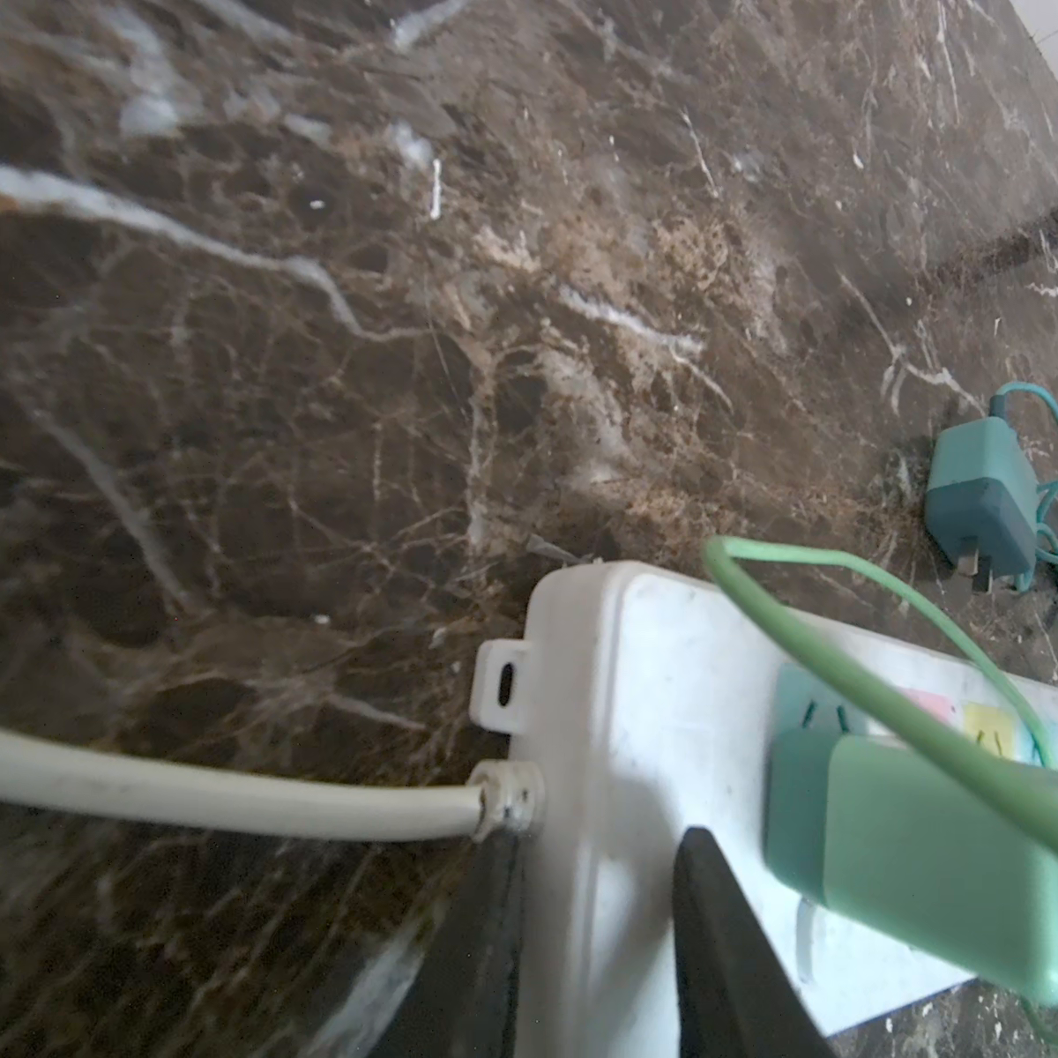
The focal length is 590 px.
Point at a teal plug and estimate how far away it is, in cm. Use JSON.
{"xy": [980, 497], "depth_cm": 21.5}
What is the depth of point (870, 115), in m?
0.252
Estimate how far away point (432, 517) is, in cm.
11.1
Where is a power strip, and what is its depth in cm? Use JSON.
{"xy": [644, 692], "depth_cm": 9.8}
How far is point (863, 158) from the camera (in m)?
0.242
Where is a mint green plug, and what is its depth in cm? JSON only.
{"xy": [886, 843], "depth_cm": 9.2}
